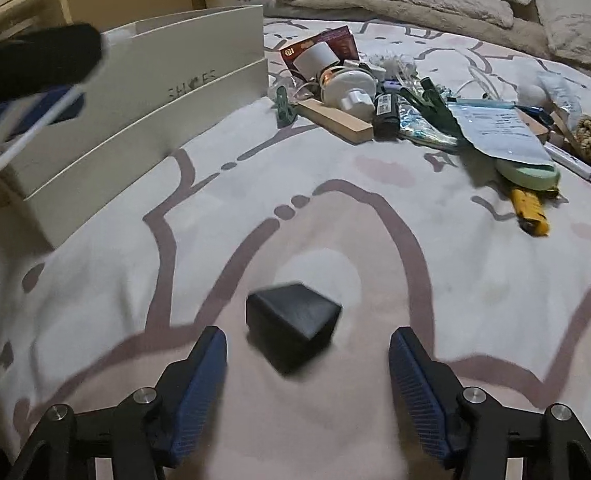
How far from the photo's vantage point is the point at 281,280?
0.154 m

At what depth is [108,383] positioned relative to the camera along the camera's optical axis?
0.385ft

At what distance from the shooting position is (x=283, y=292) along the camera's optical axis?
12.0 cm

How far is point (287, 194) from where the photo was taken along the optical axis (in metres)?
0.205

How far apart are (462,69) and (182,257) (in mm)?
456

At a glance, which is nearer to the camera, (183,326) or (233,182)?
(183,326)

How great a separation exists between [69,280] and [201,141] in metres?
0.169

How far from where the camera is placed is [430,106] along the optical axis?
25.7cm

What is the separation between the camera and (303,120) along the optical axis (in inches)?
11.40

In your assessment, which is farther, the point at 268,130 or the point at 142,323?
the point at 268,130

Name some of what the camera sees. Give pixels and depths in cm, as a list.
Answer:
- bedspread (487, 309): 12.6 cm
- small black box (292, 324): 10.7 cm

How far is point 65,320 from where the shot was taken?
5.71 inches

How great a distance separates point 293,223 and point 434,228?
81 millimetres

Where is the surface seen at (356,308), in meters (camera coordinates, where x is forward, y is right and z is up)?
(0.137, 0.027, -0.030)

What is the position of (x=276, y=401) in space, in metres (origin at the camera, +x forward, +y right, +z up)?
(0.110, -0.008, -0.061)

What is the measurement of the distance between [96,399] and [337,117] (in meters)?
0.264

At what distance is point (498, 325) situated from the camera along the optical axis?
11.9cm

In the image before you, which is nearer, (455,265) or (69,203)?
(455,265)
